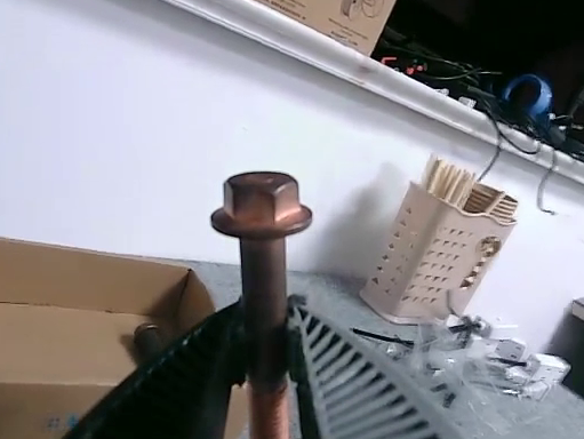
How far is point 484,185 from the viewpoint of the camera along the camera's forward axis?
0.69 metres

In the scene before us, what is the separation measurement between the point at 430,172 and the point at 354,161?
9.3 centimetres

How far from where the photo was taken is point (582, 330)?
1.04 meters

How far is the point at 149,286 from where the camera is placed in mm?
411

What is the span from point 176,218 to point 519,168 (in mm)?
527

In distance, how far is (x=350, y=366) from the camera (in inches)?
4.03

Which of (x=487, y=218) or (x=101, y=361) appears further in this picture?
(x=487, y=218)

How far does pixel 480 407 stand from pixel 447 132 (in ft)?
1.21

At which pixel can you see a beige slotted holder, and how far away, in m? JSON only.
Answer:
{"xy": [441, 250], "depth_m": 0.623}

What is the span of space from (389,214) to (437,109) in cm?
14.9

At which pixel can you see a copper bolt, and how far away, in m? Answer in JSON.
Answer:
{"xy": [262, 279], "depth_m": 0.116}

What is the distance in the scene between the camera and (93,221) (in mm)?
487

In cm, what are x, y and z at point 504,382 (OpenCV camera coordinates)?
(22.8, 17.5, 55.7)

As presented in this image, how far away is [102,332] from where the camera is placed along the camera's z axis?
1.193 ft

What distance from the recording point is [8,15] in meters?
0.38

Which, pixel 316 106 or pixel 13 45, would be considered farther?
pixel 316 106

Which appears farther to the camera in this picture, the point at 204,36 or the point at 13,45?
the point at 204,36

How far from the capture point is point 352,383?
0.321 feet

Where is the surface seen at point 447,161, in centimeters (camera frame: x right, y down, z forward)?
(21.5, -8.0, 72.4)
